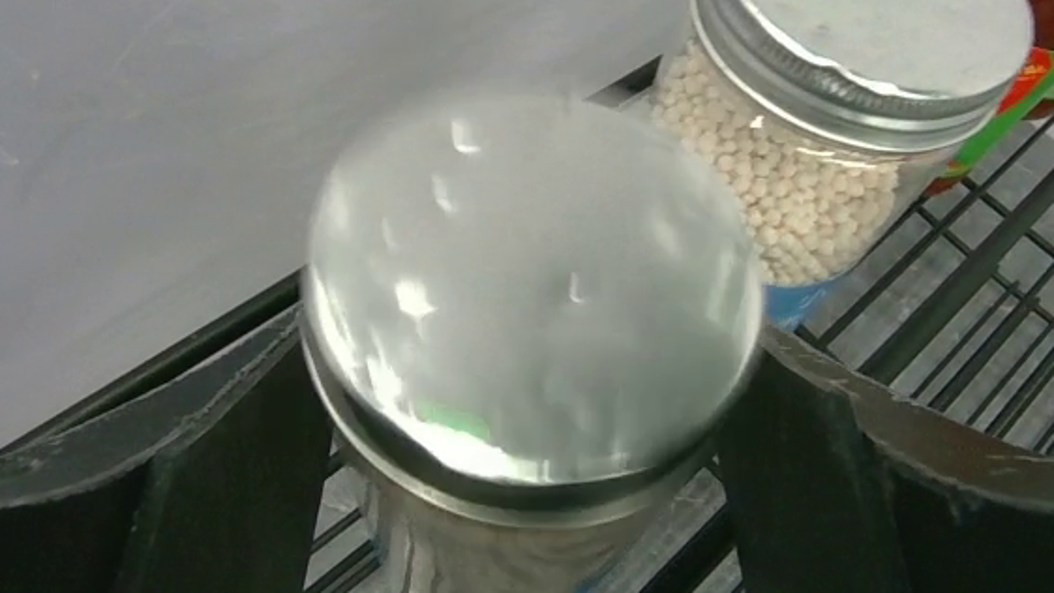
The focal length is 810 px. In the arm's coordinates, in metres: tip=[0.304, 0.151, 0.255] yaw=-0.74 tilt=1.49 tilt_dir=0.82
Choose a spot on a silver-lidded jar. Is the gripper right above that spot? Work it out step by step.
Silver-lidded jar: pixel (533, 327)
Going straight down, the gripper lands at: (521, 318)
Gap right in the image ≈ -0.003 m
Gap up in the image ≈ -0.025 m
Image right, in the arm's axes = (cos(yaw), sin(yaw)) = (cos(-0.74), sin(-0.74)) = (0.738, -0.674)
Image up, in the arm's axes = (-sin(yaw), cos(yaw)) = (0.674, 0.738)
Move = gap right * image right + gap up * image up = -0.003 * (0.738, -0.674) + (-0.025) * (0.674, 0.738) = (-0.019, -0.016) m
Target = tip + move = (0.304, 0.151) + (-0.019, -0.016) = (0.285, 0.135) m
Distance to move = sqrt((-0.019)^2 + (-0.016)^2) = 0.025 m
Lined up (within 0.02 m)? 0.025 >= 0.02, so no
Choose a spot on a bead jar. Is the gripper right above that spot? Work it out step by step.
Bead jar: pixel (852, 64)
Going straight down, the gripper lands at: (521, 318)
Gap right in the image ≈ 0.047 m
Gap up in the image ≈ 0.023 m
Image right, in the arm's axes = (cos(yaw), sin(yaw)) = (cos(-0.74), sin(-0.74)) = (0.738, -0.674)
Image up, in the arm's axes = (-sin(yaw), cos(yaw)) = (0.674, 0.738)
Move = gap right * image right + gap up * image up = 0.047 * (0.738, -0.674) + 0.023 * (0.674, 0.738) = (0.050, -0.015) m
Target = tip + move = (0.304, 0.151) + (0.050, -0.015) = (0.354, 0.136) m
Distance to move = sqrt(0.050^2 + (-0.015)^2) = 0.052 m
Lined up (within 0.02 m)? 0.052 >= 0.02, so no
